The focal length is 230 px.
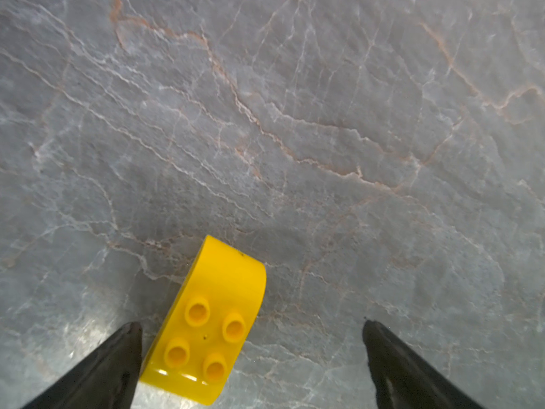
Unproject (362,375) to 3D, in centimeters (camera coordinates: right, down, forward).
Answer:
(5.1, 9.2, 13.6)

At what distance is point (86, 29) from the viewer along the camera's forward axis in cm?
8.9

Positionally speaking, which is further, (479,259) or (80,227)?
(479,259)

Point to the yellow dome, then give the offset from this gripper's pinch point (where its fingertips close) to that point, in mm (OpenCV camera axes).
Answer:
(213, 318), offset (-17, -8, -4)

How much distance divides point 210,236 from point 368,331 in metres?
0.078

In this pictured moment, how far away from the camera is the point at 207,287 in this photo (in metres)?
0.090

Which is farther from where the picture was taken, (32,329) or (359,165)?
(359,165)

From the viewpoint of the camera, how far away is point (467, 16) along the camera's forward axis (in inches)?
6.06

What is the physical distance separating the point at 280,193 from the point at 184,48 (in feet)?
0.253

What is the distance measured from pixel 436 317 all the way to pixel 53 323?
0.204 metres

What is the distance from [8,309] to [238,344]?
9.3 cm

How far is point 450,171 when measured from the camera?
15.3cm

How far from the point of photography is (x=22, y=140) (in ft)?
0.272

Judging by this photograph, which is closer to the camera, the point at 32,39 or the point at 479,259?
the point at 32,39

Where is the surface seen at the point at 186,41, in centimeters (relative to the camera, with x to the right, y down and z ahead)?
(-4.0, -7.0, 10.2)

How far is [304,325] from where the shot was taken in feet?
0.407

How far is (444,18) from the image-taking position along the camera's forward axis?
5.83 inches

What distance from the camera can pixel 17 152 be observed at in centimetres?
8.2
